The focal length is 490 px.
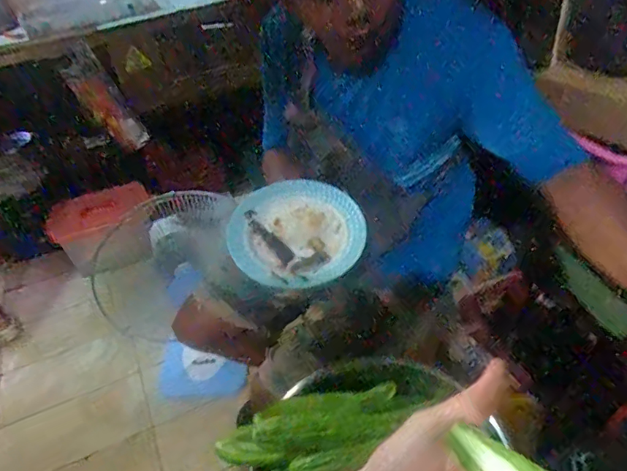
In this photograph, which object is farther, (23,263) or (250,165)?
(23,263)

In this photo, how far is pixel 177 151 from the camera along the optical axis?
3.107 feet

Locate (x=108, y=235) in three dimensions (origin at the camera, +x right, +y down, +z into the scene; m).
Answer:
(-0.572, 0.001, 1.370)

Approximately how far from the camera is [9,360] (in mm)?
1467

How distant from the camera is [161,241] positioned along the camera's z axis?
1245 mm

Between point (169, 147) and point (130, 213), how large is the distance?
349mm

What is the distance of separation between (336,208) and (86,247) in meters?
0.93

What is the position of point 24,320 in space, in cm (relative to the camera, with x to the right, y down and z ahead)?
(-90.1, 26.5, 153.0)

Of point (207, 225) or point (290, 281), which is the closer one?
point (290, 281)

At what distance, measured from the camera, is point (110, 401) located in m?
1.35

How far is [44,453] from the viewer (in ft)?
4.18

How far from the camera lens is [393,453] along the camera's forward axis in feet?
0.91

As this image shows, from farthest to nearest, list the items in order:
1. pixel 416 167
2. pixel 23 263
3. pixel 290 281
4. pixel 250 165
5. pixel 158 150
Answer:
pixel 23 263
pixel 250 165
pixel 158 150
pixel 416 167
pixel 290 281

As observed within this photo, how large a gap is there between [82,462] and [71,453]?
1.60 inches

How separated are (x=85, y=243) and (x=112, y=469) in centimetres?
60.0

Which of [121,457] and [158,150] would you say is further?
[121,457]

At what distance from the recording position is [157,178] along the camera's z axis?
1079 mm

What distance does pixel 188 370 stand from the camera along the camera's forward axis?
134.8cm

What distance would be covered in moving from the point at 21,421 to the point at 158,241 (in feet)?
2.10

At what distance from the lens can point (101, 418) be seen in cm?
132.6

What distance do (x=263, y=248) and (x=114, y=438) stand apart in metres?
0.91

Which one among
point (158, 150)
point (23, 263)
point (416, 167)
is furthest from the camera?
point (23, 263)

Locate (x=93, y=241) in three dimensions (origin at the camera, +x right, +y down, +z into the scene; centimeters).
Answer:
(-61.9, 1.7, 137.9)
